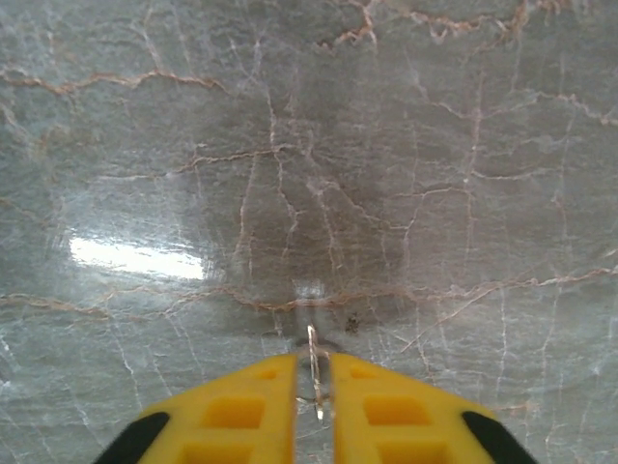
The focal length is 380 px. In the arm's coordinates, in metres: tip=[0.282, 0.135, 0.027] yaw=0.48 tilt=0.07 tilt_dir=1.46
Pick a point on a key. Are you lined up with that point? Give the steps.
Key: at (312, 360)
Going straight down, the gripper lands at: (312, 337)
Error right in the picture ≈ 0.000 m
Error up in the picture ≈ -0.008 m
Picture right, in the arm's axes = (cos(yaw), sin(yaw)) = (cos(0.48), sin(0.48)) = (0.887, 0.462)
Picture up, in the arm's axes = (-sin(yaw), cos(yaw)) = (-0.462, 0.887)
Move = error right × picture right + error up × picture up = 0.000 × (0.887, 0.462) + (-0.008) × (-0.462, 0.887) = (0.004, -0.007) m
Goal = tip + move = (0.282, 0.135) + (0.004, -0.007) = (0.286, 0.128) m
Length of the move = √(0.004² + (-0.007)²) = 0.008 m
Lined up (within 0.02 m)? 0.008 < 0.02, so yes
